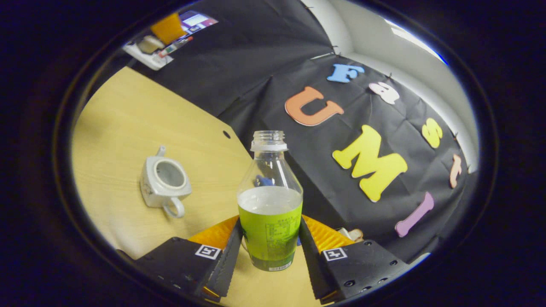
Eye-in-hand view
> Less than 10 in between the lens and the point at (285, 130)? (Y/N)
N
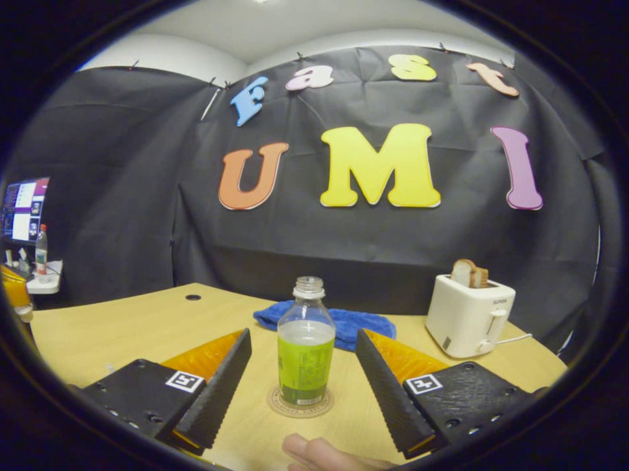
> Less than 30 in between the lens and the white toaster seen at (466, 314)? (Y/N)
Y
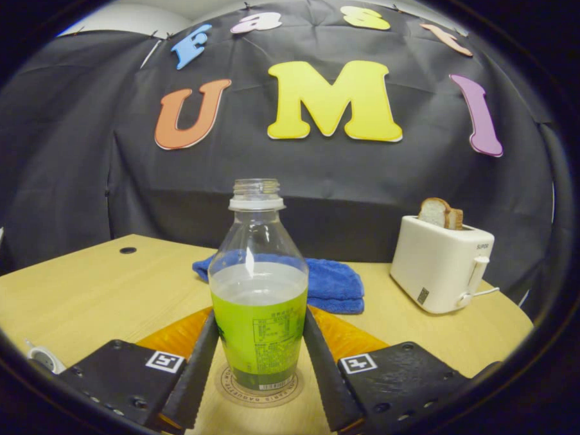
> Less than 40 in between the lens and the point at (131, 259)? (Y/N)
Y
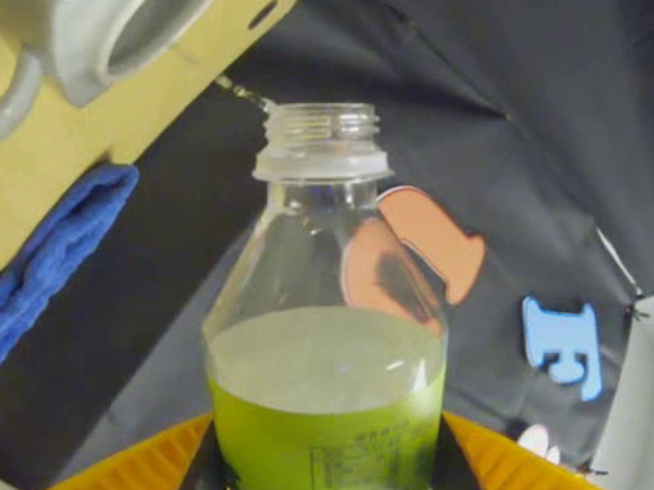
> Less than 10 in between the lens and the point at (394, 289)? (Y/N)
Y
